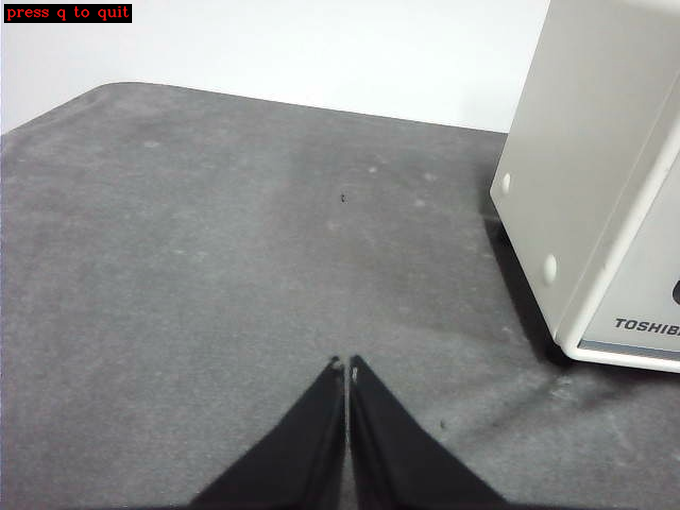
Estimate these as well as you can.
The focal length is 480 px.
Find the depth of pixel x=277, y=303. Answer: 32.4 cm.
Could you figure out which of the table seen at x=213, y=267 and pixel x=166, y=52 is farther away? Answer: Pixel x=166, y=52.
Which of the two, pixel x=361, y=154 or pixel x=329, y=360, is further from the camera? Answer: Pixel x=361, y=154.
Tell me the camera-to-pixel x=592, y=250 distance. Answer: 24.9 cm.
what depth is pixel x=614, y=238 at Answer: 23.2 cm.
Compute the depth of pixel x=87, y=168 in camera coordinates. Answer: 46.1 cm.
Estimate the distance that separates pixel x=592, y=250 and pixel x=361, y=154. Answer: 36.2 cm.
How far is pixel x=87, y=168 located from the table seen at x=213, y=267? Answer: 20.7 cm.
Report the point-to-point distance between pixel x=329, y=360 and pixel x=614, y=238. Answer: 16.4 cm.
